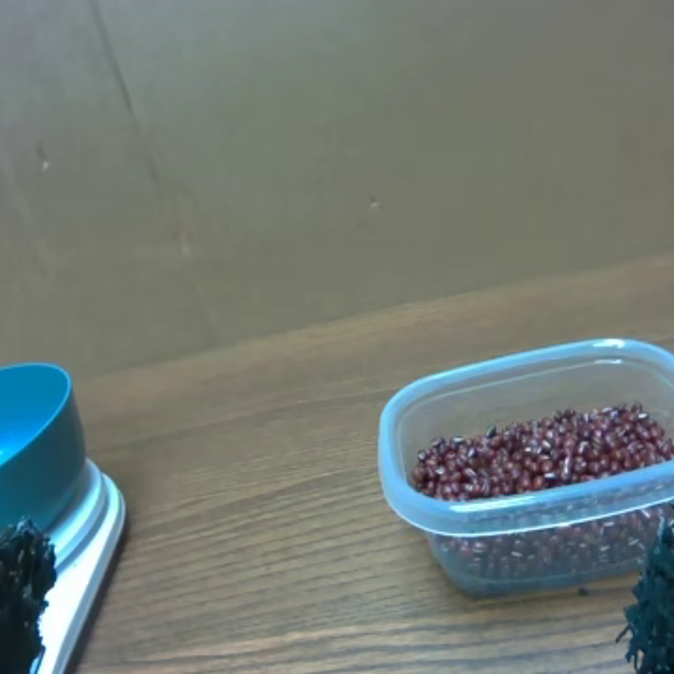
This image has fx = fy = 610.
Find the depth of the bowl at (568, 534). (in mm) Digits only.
261
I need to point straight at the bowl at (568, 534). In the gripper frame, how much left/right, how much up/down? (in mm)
right by 92, down by 116
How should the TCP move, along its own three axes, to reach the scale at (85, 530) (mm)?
left by 162, down by 187, forward by 209
